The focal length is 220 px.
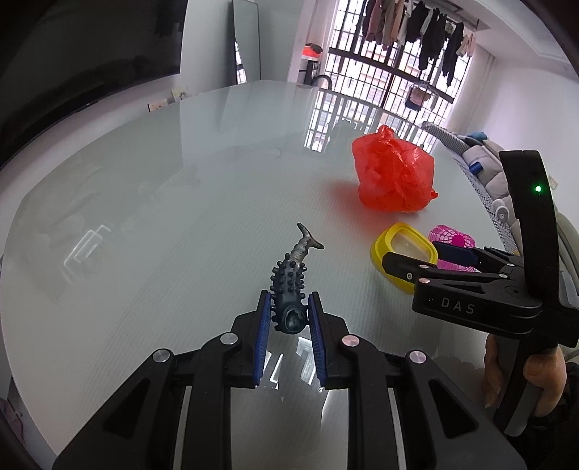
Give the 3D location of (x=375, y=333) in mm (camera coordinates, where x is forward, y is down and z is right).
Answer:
(151, 70, 66)

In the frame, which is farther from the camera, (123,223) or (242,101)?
(242,101)

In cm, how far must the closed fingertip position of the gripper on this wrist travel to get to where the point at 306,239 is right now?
4.3

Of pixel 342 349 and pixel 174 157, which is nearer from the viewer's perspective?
pixel 342 349

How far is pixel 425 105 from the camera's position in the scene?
8.839 ft

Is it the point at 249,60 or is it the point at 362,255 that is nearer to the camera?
the point at 362,255

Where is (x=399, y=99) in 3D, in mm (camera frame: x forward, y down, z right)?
(2824, -2401, 1845)

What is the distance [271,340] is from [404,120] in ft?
3.42

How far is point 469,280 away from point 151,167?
0.34 meters

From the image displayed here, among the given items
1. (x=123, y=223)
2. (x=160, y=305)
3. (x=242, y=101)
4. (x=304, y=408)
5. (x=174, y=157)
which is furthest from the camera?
(x=242, y=101)

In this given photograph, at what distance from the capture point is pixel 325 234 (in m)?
0.21

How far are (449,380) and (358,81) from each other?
160.65 inches

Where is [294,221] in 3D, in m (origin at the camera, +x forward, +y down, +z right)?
(0.215, -0.020, 0.005)

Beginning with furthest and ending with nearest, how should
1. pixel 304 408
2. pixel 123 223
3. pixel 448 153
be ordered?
pixel 448 153 > pixel 123 223 > pixel 304 408

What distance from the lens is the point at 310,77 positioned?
8.021ft

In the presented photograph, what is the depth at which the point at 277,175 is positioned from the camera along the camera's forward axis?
0.26 m

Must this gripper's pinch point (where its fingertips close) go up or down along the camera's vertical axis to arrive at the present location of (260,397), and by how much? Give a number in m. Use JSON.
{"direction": "down", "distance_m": 0.060}

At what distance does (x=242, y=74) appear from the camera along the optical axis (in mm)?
1674

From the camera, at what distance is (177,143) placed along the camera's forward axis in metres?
0.29

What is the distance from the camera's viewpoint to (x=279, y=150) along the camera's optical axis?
31.1cm

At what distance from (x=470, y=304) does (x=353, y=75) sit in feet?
13.25

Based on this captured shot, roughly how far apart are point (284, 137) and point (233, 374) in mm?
363

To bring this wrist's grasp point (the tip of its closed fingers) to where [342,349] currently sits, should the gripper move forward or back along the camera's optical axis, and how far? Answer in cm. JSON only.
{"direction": "back", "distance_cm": 5.7}

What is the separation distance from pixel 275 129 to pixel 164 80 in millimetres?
1332

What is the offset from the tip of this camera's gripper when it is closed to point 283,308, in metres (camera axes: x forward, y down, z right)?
(-0.019, 0.000, -0.003)

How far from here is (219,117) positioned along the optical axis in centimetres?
38.3

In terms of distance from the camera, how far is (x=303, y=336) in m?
0.14
